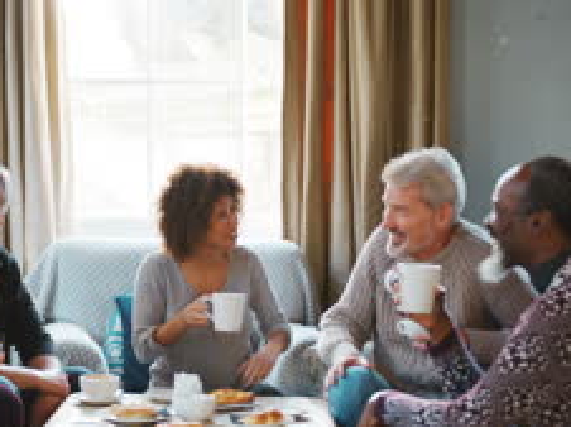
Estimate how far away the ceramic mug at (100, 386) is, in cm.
285.9
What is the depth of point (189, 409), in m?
2.666
